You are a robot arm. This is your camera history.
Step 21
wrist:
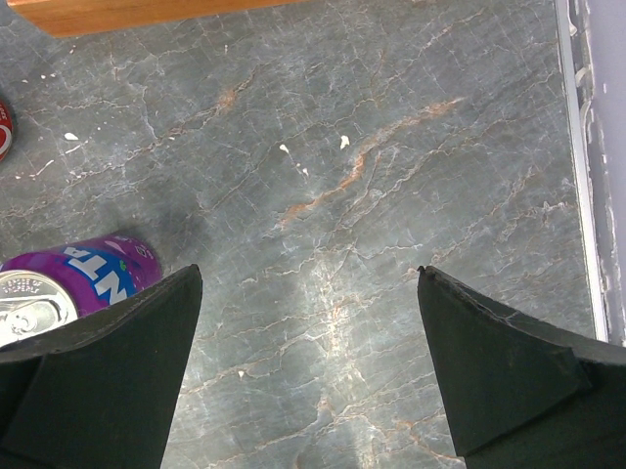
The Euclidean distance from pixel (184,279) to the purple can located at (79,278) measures ten centimetres.
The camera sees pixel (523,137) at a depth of thirty-one centimetres.
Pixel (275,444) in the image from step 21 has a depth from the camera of thirty-two centimetres.
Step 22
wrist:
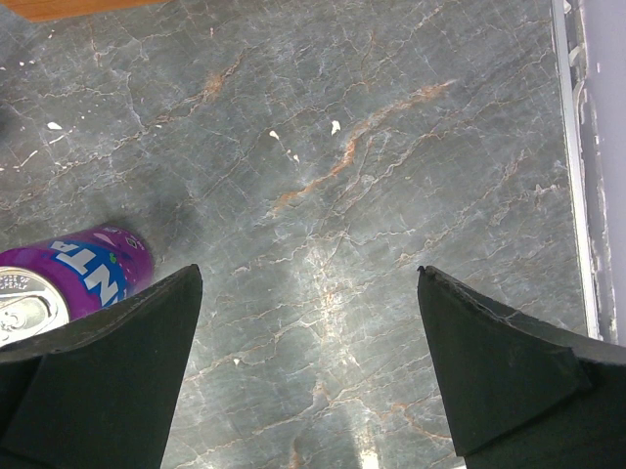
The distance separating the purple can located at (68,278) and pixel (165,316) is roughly eleven centimetres.
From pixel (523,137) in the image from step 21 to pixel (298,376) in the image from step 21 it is twenty-seven centimetres.
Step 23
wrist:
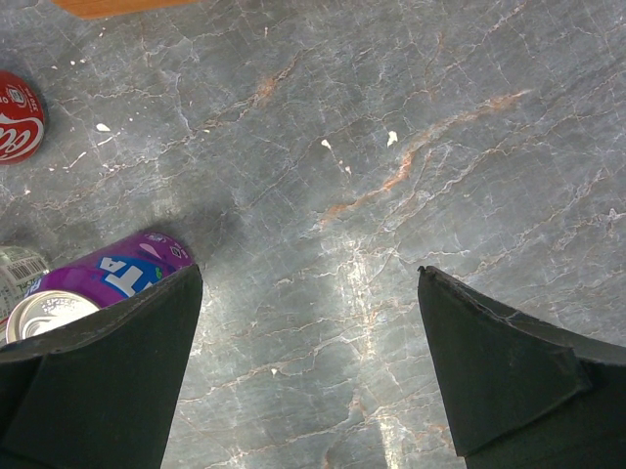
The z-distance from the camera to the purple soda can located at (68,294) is eighteen centimetres.
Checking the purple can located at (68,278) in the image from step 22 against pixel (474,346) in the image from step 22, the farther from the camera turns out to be the purple can located at (68,278) in the image from step 22.
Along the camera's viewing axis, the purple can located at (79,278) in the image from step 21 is nineteen centimetres out.
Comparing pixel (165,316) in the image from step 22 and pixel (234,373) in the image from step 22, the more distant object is pixel (234,373) in the image from step 22.
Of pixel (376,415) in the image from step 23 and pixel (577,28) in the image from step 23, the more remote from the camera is pixel (376,415) in the image from step 23.
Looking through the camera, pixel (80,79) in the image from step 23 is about twenty-seven centimetres away.
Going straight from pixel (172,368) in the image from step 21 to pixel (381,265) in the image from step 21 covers twenty-two centimetres.
